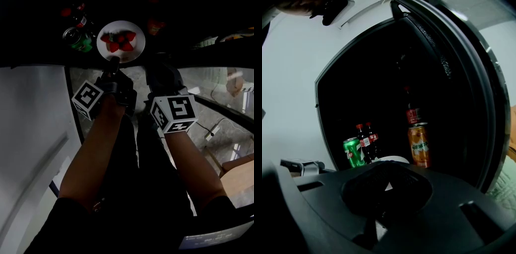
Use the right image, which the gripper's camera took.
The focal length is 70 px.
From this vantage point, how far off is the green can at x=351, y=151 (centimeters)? ~22.1 cm
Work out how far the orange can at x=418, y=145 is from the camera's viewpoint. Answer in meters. ~0.158 m
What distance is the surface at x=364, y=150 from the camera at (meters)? ~0.273 m
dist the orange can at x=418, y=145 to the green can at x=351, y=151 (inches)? ~7.8 in
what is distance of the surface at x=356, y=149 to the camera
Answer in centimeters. ~22.9 cm
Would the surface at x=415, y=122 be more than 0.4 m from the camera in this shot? no
